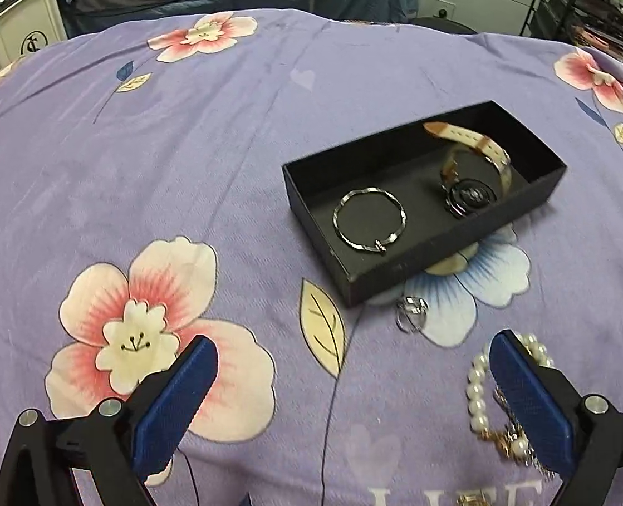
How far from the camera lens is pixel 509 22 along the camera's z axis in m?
0.993

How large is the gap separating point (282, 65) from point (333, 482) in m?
0.398

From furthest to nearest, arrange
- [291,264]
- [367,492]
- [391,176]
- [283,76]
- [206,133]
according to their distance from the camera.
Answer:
[283,76] → [206,133] → [391,176] → [291,264] → [367,492]

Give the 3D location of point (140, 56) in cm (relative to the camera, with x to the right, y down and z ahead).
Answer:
(-26.2, -27.9, 39.5)

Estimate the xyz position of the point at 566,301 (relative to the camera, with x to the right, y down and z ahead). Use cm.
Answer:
(17.3, 3.6, 18.5)

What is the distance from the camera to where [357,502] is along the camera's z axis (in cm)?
13.6

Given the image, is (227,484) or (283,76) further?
(283,76)

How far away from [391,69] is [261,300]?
0.304 meters

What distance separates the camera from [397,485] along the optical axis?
5.58 inches

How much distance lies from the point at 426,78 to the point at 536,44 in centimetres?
22.4

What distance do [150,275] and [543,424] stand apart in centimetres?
22.5

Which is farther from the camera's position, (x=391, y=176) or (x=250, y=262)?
(x=391, y=176)

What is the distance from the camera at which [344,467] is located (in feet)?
0.490

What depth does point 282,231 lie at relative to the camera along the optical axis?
0.233m

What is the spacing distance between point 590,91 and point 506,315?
391 millimetres

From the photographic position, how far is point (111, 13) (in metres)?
0.940

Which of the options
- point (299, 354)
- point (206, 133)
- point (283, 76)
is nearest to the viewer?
point (299, 354)

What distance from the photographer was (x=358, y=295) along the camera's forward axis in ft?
0.628

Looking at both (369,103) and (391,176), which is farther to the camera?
(369,103)

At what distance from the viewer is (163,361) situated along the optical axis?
0.181 metres

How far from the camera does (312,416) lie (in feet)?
0.546

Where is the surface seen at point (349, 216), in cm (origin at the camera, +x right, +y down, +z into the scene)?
(2.7, -2.5, 23.8)

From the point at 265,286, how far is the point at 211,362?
10.0 cm
